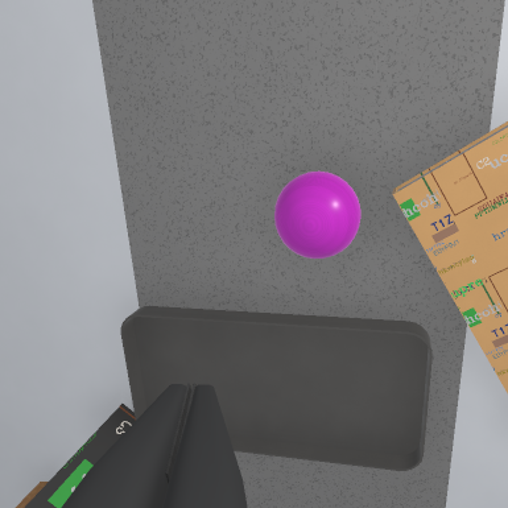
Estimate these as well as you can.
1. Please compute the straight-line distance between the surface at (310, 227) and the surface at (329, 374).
5.7 inches
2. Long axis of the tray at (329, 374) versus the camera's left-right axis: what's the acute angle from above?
3°
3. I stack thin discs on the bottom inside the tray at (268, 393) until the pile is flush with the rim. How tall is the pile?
0.7 inches
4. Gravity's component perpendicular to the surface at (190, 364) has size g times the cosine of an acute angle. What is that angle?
0°
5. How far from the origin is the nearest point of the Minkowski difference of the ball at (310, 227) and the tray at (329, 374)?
2.2 inches
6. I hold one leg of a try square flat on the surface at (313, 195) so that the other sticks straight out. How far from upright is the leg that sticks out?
37°
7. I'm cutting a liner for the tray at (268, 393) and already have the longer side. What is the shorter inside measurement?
4.8 inches
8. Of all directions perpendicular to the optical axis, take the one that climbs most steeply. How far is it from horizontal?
23°
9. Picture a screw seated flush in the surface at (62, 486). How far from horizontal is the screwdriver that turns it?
0°
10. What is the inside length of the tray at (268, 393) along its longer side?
9.6 inches
